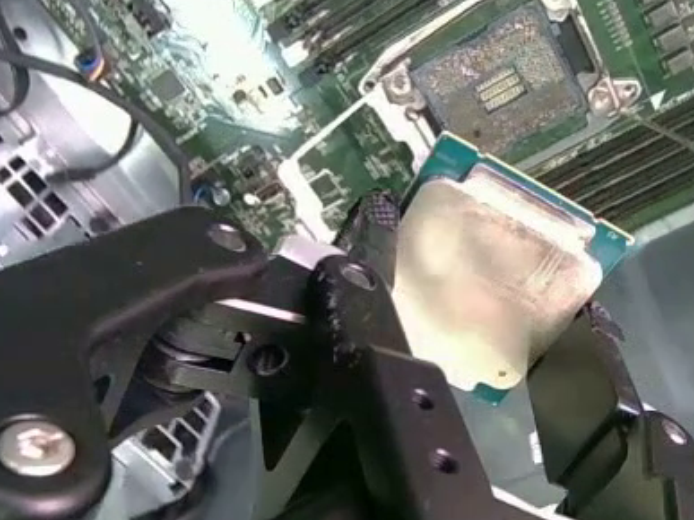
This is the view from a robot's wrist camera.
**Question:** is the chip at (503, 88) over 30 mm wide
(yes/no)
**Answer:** Yes

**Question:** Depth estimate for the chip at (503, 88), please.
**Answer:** ~29.5 cm

